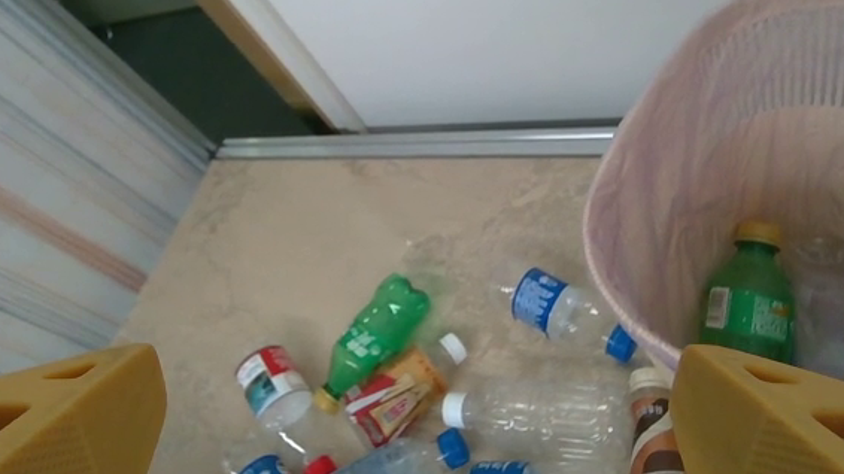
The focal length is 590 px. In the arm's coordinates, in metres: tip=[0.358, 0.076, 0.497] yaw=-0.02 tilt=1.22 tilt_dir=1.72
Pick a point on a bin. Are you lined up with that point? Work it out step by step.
Bin: at (670, 194)
Where the gripper would land if it went straight down: below the image
Offset right in the image: about 0.064 m
Offset up in the image: about 0.196 m
Image right, in the arm's axes = (cos(yaw), sin(yaw)) = (cos(-0.02), sin(-0.02)) = (1.000, -0.020)
Image up, in the arm's axes = (-sin(yaw), cos(yaw)) = (0.020, 1.000)
Move = offset right * image right + offset up * image up = 0.064 * (1.000, -0.020) + 0.196 * (0.020, 1.000) = (0.068, 0.195) m
Goal = tip + move = (0.358, 0.076) + (0.068, 0.195) = (0.426, 0.271) m
Length of the move = sqrt(0.068^2 + 0.195^2) = 0.207 m
Lined up (within 0.02 m)? 0.207 >= 0.02, so no
